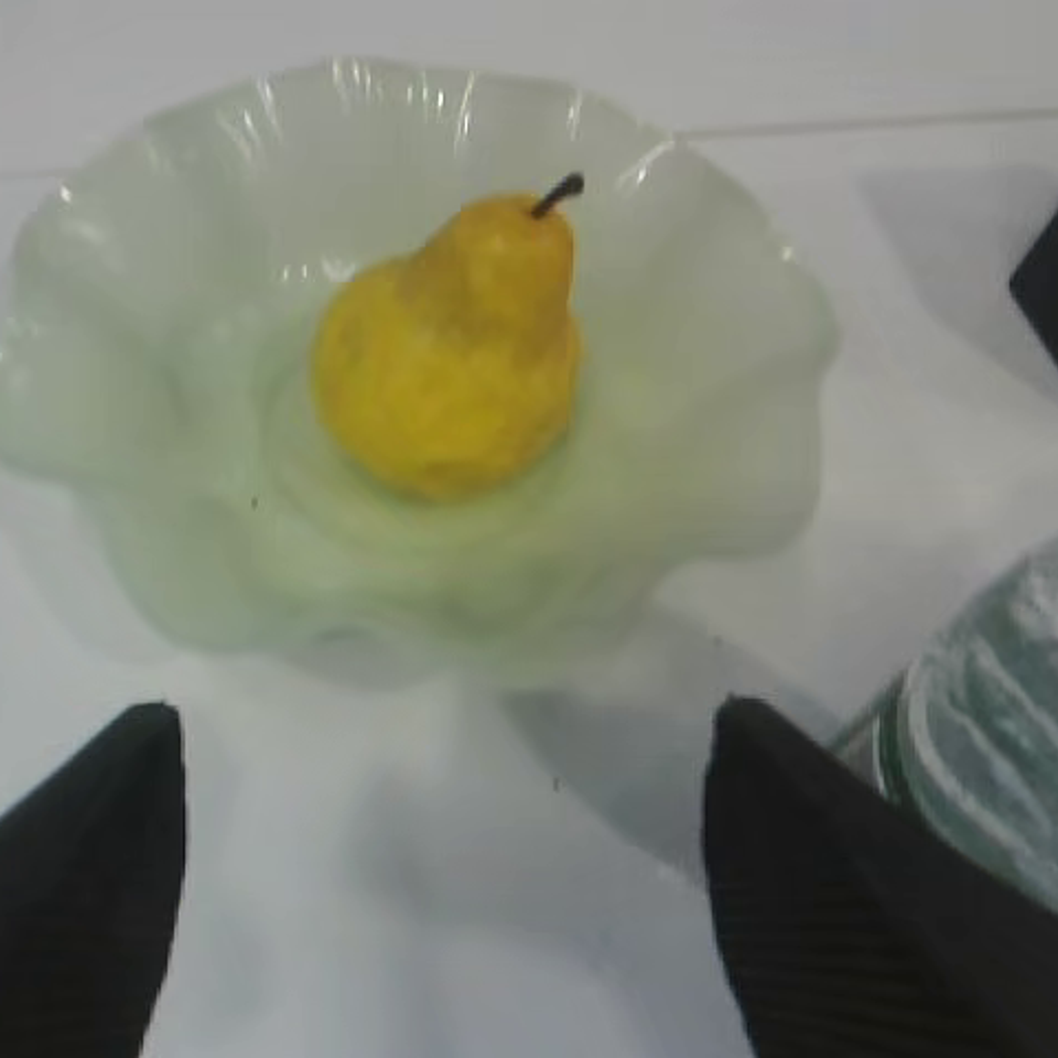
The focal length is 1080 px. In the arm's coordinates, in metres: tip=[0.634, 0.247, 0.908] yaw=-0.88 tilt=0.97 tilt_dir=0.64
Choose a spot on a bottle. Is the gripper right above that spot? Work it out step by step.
Bottle: at (1001, 737)
Where the gripper would land: (387, 1006)
Offset right in the picture ≈ 0.089 m
Offset up in the picture ≈ 0.023 m
Picture right, in the arm's axes = (cos(yaw), sin(yaw)) = (cos(-0.88), sin(-0.88)) = (0.637, -0.771)
Picture up, in the arm's axes = (-sin(yaw), cos(yaw)) = (0.771, 0.637)
Move = offset right * picture right + offset up * picture up = 0.089 * (0.637, -0.771) + 0.023 * (0.771, 0.637) = (0.074, -0.054) m
New position = tip + move = (0.634, 0.247) + (0.074, -0.054) = (0.708, 0.193) m
Length of the move = sqrt(0.074^2 + (-0.054)^2) = 0.092 m
Lined up (within 0.02 m)? 0.092 >= 0.02, so no
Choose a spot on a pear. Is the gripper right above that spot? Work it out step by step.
Pear: at (448, 351)
Where the gripper would land: (387, 1006)
Offset right in the picture ≈ 0.009 m
Offset up in the picture ≈ 0.134 m
Picture right, in the arm's axes = (cos(yaw), sin(yaw)) = (cos(-0.88), sin(-0.88)) = (0.637, -0.771)
Picture up, in the arm's axes = (-sin(yaw), cos(yaw)) = (0.771, 0.637)
Move = offset right * picture right + offset up * picture up = 0.009 * (0.637, -0.771) + 0.134 * (0.771, 0.637) = (0.109, 0.078) m
New position = tip + move = (0.634, 0.247) + (0.109, 0.078) = (0.743, 0.325) m
Length of the move = sqrt(0.109^2 + 0.078^2) = 0.134 m
Lined up (within 0.02 m)? 0.134 >= 0.02, so no
